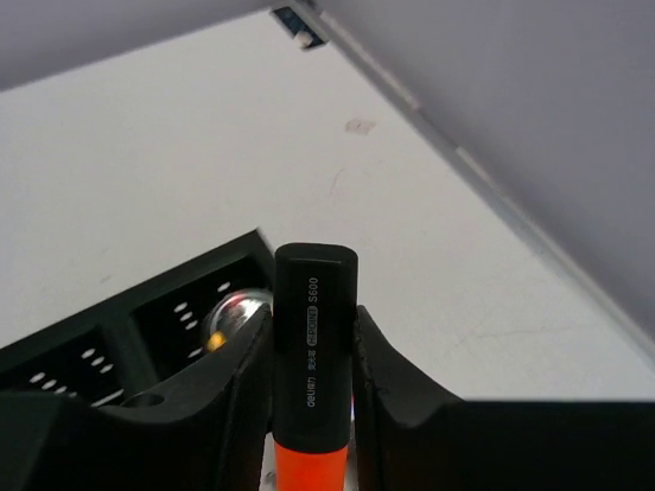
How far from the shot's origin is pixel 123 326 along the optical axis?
0.249 metres

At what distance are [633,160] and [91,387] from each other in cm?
40.9

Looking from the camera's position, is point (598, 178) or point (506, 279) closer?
point (598, 178)

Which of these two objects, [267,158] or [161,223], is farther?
[267,158]

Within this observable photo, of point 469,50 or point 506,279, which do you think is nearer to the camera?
point 506,279

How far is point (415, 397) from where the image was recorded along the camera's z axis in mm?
78

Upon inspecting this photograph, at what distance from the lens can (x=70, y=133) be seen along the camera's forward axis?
0.525 meters

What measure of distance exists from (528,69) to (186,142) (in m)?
0.347

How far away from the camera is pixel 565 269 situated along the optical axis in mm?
425

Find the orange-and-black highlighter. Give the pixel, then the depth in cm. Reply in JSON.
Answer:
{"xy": [312, 352], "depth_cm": 13.7}

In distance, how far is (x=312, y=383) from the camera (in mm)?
140

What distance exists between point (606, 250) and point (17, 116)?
63.6 cm

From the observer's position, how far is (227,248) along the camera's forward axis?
278 mm

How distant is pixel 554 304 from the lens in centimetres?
39.6

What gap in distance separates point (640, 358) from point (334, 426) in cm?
33.9

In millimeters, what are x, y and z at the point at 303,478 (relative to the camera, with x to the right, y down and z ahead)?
(-8, 80, 155)

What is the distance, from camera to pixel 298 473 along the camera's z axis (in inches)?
6.07

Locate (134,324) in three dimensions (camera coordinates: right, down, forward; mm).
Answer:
(-104, 43, 250)
